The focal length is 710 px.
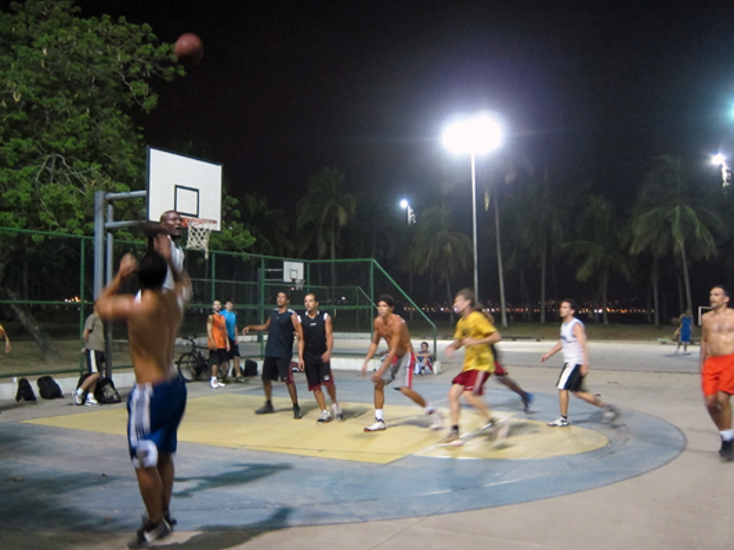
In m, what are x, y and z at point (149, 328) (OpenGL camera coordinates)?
(-1.35, -0.33, -4.41)

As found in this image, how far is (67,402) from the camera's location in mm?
12333

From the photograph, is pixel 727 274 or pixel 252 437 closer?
pixel 252 437

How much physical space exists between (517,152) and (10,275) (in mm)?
30746

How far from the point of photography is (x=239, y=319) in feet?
87.0

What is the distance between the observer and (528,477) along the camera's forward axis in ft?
22.8

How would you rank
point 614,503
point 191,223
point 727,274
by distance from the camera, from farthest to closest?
point 727,274
point 191,223
point 614,503

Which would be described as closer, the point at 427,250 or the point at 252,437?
the point at 252,437

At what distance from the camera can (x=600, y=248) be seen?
5338 cm

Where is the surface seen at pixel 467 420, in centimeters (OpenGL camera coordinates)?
(147, -213, -1045)

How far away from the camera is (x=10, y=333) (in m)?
34.2

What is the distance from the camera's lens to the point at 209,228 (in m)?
14.7

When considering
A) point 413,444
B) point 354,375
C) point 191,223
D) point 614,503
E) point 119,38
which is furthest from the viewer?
point 119,38

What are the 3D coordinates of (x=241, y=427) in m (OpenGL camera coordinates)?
(-1.77, -2.15, -10.02)

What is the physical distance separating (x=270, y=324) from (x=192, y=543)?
20.6ft

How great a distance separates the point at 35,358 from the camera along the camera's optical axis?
77.8 ft

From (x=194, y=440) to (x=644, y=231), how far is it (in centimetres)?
4480

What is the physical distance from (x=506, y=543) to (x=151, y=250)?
3.13 metres

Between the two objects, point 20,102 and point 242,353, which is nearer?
point 20,102

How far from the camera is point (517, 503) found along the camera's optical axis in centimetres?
603

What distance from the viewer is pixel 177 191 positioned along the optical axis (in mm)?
13152

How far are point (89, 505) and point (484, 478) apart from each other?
141 inches

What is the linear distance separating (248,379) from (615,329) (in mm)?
35285
